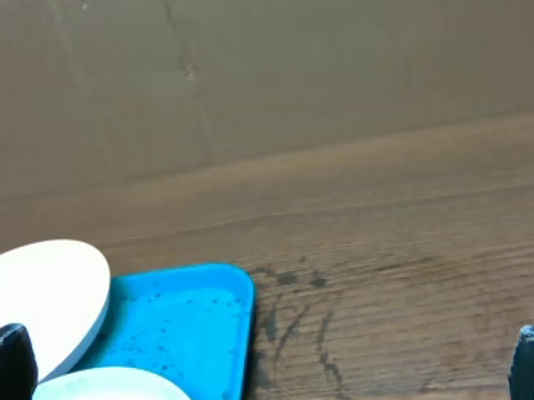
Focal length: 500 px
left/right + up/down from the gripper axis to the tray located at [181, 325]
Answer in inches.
left: 2.7 inches, down: 7.7 inches
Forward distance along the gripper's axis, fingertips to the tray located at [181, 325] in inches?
8.8 inches
